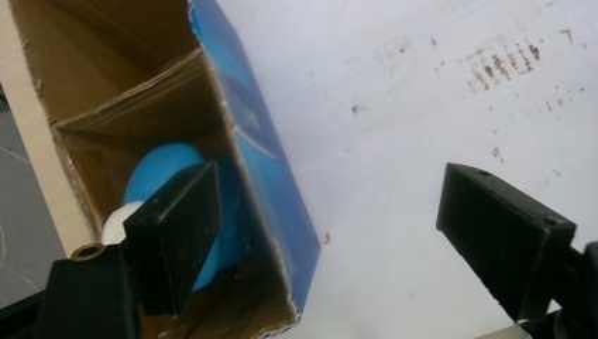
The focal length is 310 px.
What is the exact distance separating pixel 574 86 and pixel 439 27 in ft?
0.455

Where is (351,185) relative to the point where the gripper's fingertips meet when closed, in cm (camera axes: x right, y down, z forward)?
(4.4, 1.0, 19.9)

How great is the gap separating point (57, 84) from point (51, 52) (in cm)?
2.2

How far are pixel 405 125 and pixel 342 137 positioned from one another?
0.064m

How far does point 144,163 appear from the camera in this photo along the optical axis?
171 millimetres

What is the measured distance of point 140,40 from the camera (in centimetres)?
27.9

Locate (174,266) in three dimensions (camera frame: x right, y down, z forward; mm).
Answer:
(-29, 23, 72)

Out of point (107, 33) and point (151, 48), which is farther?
point (151, 48)

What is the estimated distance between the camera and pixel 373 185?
309 mm

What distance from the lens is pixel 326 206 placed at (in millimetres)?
314

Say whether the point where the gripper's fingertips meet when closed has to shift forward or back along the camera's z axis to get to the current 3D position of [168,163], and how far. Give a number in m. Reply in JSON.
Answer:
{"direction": "forward", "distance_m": 0.056}

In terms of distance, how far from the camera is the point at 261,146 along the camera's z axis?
0.213 meters

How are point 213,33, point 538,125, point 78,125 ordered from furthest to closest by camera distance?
point 538,125, point 213,33, point 78,125

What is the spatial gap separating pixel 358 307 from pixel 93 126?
0.919 ft

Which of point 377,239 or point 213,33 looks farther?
point 377,239

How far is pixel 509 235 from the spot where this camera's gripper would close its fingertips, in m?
0.057

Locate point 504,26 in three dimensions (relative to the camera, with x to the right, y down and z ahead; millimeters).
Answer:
(202, -140, 296)

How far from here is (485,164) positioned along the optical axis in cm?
29.7

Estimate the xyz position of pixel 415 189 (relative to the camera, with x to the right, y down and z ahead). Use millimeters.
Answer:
(117, 21, 305)

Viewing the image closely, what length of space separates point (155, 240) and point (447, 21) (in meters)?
0.338

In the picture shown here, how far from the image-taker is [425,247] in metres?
0.304

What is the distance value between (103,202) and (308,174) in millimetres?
186

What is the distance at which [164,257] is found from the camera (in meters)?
0.069

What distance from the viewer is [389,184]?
30.7cm

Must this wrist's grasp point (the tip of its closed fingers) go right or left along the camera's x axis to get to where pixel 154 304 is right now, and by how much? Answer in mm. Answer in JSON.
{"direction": "left", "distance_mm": 45}

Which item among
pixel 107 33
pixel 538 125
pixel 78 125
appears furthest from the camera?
pixel 538 125

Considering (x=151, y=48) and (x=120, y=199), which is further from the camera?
(x=151, y=48)
